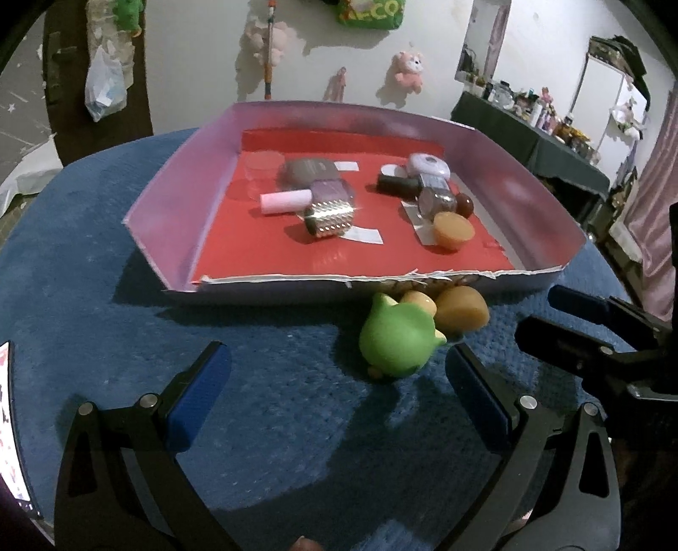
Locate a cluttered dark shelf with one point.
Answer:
(547,132)

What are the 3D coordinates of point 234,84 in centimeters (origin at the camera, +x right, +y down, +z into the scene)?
(-52.3, -96.1, 102.9)

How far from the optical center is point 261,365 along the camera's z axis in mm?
131

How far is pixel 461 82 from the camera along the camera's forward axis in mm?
1177

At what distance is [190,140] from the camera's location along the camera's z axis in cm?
15.5

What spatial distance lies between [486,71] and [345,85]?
94.7 centimetres

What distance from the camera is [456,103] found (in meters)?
1.28

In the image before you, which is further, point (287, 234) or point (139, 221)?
point (287, 234)

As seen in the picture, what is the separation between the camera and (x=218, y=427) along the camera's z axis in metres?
0.11

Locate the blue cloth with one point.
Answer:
[85, 263]

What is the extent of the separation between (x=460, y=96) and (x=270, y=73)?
45.01 inches

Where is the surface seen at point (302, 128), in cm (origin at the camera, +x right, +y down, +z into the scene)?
(-3.8, -16.4, 26.9)

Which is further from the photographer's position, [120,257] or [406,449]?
[120,257]

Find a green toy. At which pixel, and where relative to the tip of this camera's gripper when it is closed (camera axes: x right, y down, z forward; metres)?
(396, 337), offset (0.029, -0.003, -0.012)

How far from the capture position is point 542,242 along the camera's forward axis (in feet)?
0.64

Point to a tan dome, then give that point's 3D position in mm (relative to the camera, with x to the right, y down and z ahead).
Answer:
(454, 229), at (95, -33, 195)

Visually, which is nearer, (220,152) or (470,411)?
(470,411)

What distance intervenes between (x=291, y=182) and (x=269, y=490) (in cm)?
22.7

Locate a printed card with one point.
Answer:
[6,424]

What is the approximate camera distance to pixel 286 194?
201 mm

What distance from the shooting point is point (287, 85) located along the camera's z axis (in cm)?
109.8

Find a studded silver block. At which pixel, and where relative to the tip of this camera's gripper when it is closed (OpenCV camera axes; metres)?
(331, 218), offset (-0.003, -0.071, 0.051)

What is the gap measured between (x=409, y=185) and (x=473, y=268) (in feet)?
0.34
